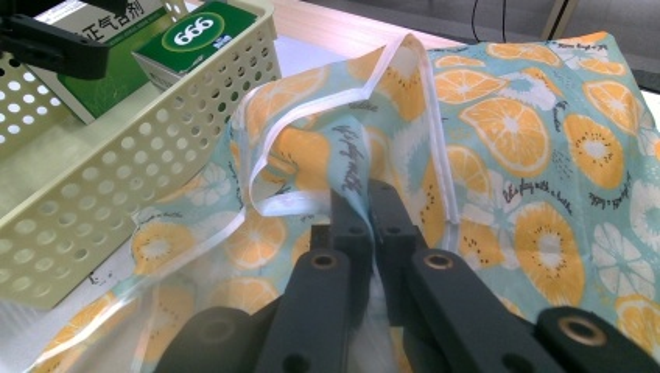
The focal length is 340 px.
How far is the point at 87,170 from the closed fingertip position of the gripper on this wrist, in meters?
0.192

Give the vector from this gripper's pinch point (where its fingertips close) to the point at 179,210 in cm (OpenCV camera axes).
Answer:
(-11.6, 0.8, 13.0)

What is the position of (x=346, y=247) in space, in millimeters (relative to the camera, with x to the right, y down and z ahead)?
(4, 15, 83)

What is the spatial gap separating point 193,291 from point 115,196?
0.092 metres

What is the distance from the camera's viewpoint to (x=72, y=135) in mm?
348

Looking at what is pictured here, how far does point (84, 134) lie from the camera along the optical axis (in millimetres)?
347

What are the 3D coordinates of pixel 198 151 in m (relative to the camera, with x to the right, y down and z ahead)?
(-0.108, -0.030, 0.280)

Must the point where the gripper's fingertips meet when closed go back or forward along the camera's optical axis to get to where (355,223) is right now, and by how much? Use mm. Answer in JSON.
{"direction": "back", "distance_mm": 24}

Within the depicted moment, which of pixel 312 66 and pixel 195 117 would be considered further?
pixel 312 66

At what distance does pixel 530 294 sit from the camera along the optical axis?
150 millimetres

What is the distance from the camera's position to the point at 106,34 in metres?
0.329

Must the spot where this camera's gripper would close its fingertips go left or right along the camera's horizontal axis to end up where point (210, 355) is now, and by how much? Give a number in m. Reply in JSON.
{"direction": "left", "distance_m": 0.027}

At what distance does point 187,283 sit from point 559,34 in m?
1.543

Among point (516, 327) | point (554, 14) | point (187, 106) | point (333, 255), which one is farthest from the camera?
point (554, 14)

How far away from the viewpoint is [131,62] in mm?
358

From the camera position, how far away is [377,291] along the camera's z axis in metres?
0.085

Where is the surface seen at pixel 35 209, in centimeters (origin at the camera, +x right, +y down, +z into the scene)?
(-17.5, 1.3, 19.9)

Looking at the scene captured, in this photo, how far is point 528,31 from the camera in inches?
53.83

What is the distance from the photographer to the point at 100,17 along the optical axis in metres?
0.319

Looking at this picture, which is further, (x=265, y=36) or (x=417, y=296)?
(x=265, y=36)

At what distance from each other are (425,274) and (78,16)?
1.261ft

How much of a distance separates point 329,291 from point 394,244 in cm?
2.4

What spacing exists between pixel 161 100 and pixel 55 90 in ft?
0.576

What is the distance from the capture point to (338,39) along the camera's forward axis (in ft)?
1.369

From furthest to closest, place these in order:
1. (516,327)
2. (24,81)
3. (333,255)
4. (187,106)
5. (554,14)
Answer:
(554,14) > (24,81) > (187,106) > (333,255) > (516,327)

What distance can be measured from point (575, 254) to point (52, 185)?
285 millimetres

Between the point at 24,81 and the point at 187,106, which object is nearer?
the point at 187,106
